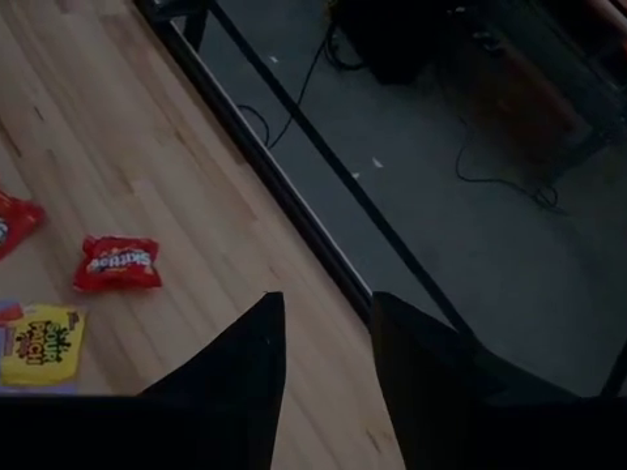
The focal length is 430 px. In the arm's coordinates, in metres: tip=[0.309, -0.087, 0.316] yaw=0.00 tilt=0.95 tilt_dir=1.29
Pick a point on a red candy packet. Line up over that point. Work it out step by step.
Red candy packet: pixel (119, 263)
Where the gripper would land: (170, 438)
Offset right in the image ~ -0.073 m
Offset up in the image ~ 0.153 m
Image right, in the arm's axes = (cos(yaw), sin(yaw)) = (cos(0.00), sin(0.00)) = (1.000, 0.000)
Image up, in the arm's axes = (-sin(yaw), cos(yaw)) = (0.000, 1.000)
Move = offset right * image right + offset up * image up = -0.073 * (1.000, 0.000) + 0.153 * (0.000, 1.000) = (-0.073, 0.153) m
Target = tip + move = (0.309, -0.087) + (-0.073, 0.153) = (0.236, 0.066) m
Length of the move = sqrt((-0.073)**2 + 0.153**2) = 0.170 m
Lined up before moving (within 0.02 m)? 0.170 >= 0.02, so no
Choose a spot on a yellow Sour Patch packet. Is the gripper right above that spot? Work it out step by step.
Yellow Sour Patch packet: pixel (43, 337)
Where the gripper would land: (170, 438)
Offset right in the image ~ -0.120 m
Offset up in the image ~ 0.074 m
Image right, in the arm's axes = (cos(yaw), sin(yaw)) = (cos(0.00), sin(0.00)) = (1.000, 0.000)
Image up, in the arm's axes = (-sin(yaw), cos(yaw)) = (0.000, 1.000)
Move = offset right * image right + offset up * image up = -0.120 * (1.000, 0.000) + 0.074 * (0.000, 1.000) = (-0.120, 0.074) m
Target = tip + move = (0.309, -0.087) + (-0.120, 0.074) = (0.189, -0.013) m
Length of the move = sqrt((-0.120)**2 + 0.074**2) = 0.141 m
Lined up (within 0.02 m)? 0.141 >= 0.02, so no
